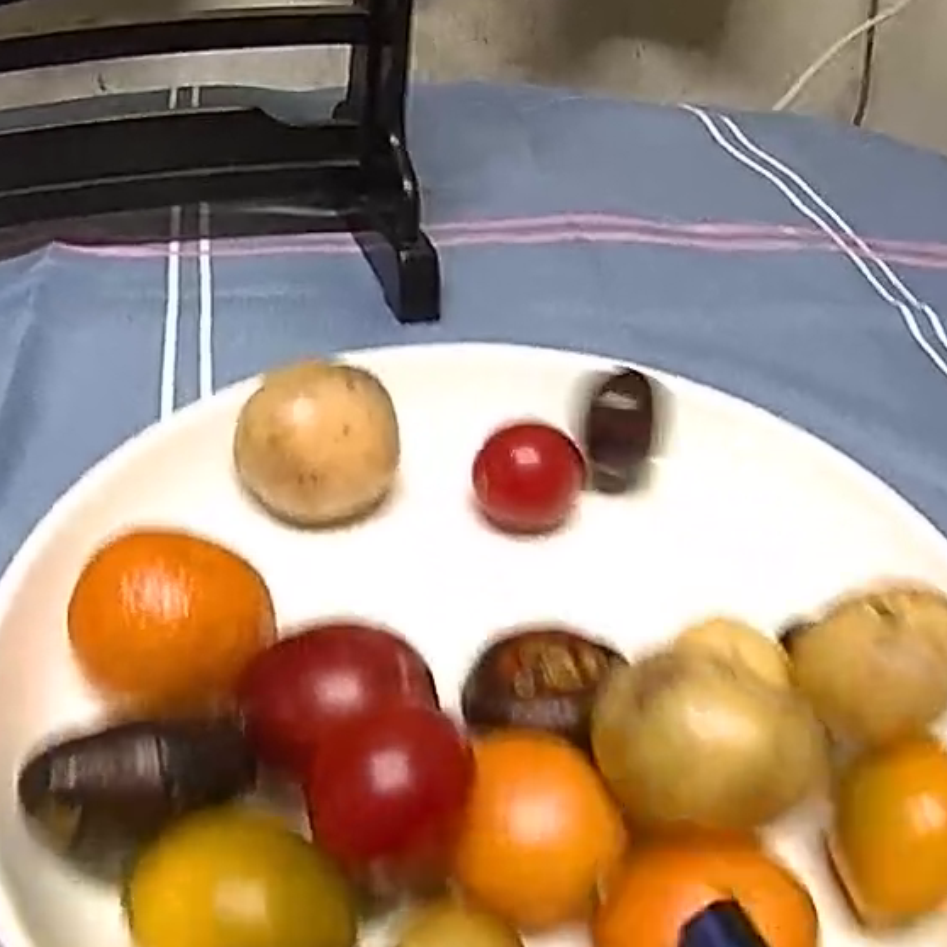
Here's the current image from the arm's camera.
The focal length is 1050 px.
Which has the larger distance to the camera, the red fruit or the white plate? The white plate
How wide does the red fruit measure? Approx. 2.8 cm
Give an estimate of the distance between the white plate at column 750, row 506 and the red fruit at column 386, row 786. Approx. 17.0 cm
